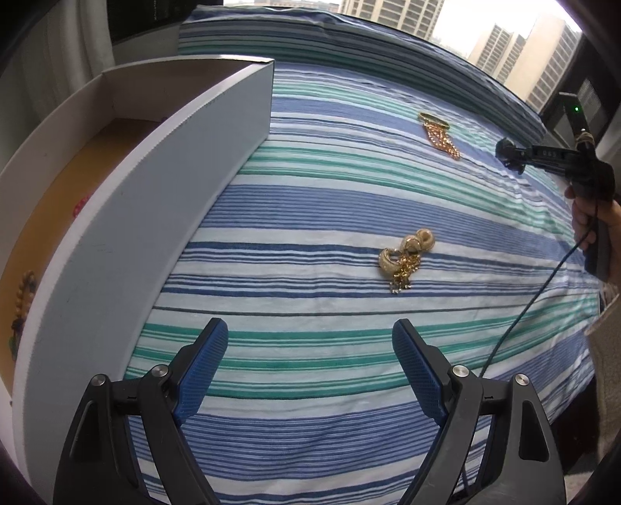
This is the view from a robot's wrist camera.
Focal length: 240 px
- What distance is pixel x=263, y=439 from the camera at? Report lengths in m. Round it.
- 0.13 meters
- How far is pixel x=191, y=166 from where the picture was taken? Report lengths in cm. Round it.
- 15 centimeters
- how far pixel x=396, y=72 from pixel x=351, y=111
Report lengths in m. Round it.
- 0.29 meters
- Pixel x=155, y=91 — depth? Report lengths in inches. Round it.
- 8 inches
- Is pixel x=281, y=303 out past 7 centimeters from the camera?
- Yes
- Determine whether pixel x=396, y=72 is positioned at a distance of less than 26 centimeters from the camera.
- No
